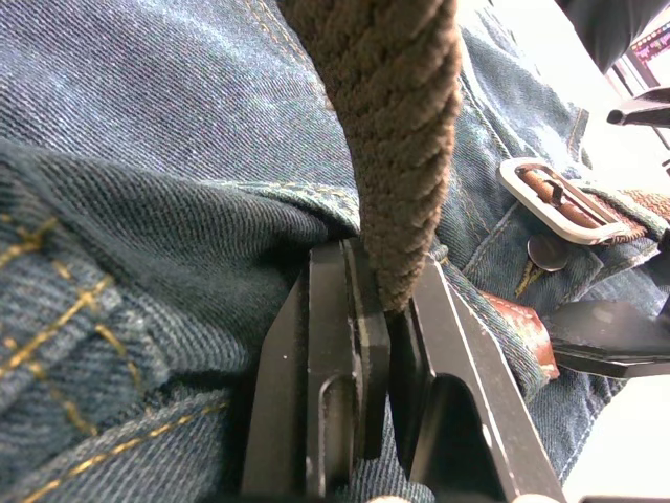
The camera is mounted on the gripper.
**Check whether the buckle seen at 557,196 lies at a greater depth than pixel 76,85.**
yes

